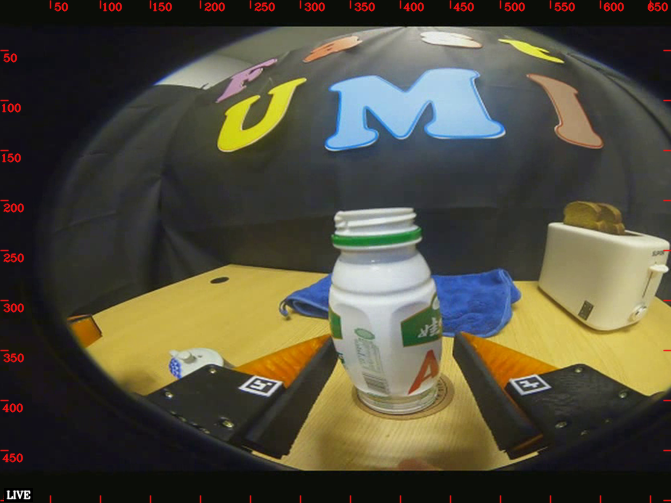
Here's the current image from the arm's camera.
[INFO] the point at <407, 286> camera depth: 0.089 m
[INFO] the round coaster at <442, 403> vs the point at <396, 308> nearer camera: the point at <396, 308>
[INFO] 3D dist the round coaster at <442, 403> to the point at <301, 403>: 0.130 m
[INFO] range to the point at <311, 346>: 0.127 m
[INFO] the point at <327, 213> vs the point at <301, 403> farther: the point at <327, 213>
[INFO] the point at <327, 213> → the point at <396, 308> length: 0.420 m
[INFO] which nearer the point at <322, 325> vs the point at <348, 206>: the point at <322, 325>
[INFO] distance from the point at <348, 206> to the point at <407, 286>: 0.384 m
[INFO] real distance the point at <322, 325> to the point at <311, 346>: 0.175 m
